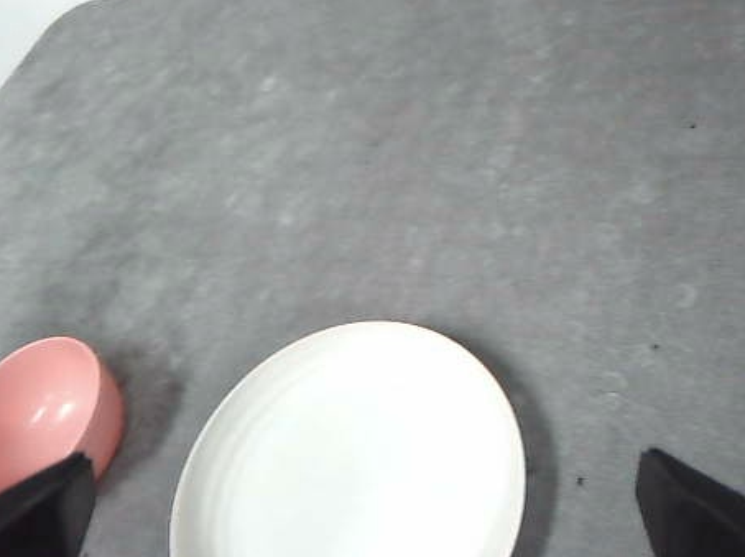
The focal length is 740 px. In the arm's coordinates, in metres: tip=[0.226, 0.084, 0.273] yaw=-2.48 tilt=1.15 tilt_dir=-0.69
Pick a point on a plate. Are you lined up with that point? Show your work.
Plate: pixel (349, 497)
Going straight down, the gripper lands: below the picture
Offset right in the picture ≈ -0.121 m
Offset up in the picture ≈ 0.129 m
Picture right, in the arm's axes = (cos(yaw), sin(yaw)) = (cos(-2.48), sin(-2.48)) = (-0.789, -0.614)
Picture up, in the arm's axes = (-sin(yaw), cos(yaw)) = (0.614, -0.789)
Move = offset right × picture right + offset up × picture up = -0.121 × (-0.789, -0.614) + 0.129 × (0.614, -0.789) = (0.175, -0.027) m
Goal = tip + move = (0.226, 0.084) + (0.175, -0.027) = (0.401, 0.057) m
Length of the move = √(0.175² + (-0.027)²) = 0.177 m
Lined up (within 0.02 m)? 0.177 ≥ 0.02, so no
